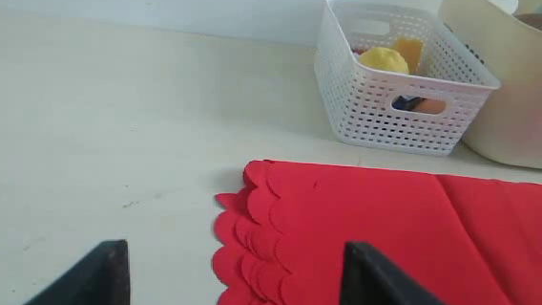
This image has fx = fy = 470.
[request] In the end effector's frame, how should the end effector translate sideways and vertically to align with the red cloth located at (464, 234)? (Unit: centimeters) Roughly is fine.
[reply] right: 19; down: 13
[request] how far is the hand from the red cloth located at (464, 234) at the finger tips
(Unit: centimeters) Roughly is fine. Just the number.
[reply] 34
